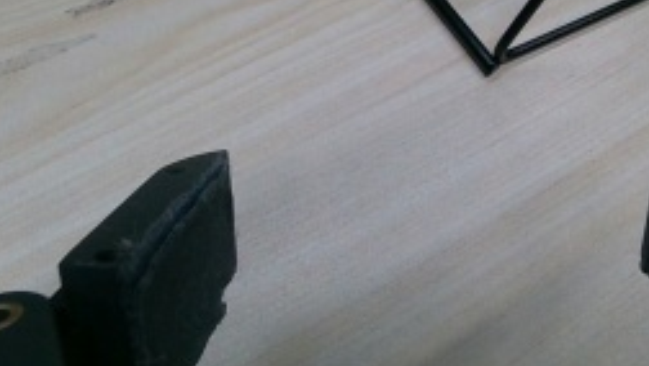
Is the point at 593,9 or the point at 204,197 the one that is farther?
the point at 593,9

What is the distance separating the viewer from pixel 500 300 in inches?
5.23

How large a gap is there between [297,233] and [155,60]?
69 millimetres

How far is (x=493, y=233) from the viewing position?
0.140 m

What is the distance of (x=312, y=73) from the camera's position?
0.164 metres

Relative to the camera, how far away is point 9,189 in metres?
0.153

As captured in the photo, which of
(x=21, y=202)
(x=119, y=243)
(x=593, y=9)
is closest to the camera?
(x=119, y=243)

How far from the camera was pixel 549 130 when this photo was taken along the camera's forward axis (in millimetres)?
153

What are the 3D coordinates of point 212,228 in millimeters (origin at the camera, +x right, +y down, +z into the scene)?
(-17, 7, 90)

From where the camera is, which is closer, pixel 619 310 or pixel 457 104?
pixel 619 310

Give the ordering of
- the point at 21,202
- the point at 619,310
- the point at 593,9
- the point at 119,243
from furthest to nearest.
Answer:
the point at 593,9
the point at 21,202
the point at 619,310
the point at 119,243

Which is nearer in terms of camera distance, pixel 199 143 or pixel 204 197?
pixel 204 197

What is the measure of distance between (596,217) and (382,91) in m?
0.068

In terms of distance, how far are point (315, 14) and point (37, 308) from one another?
129mm

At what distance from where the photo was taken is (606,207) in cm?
14.1

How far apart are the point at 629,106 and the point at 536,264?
0.195ft

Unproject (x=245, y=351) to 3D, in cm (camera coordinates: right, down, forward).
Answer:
(-1.7, 3.8, 13.2)

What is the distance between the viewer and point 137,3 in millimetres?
179

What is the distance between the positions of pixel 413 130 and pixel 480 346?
0.060m

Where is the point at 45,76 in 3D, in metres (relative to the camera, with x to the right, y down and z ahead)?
(-0.079, -0.031, 0.168)

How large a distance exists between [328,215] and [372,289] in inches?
0.88

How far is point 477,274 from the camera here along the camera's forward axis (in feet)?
0.446

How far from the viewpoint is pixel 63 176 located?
0.154 metres
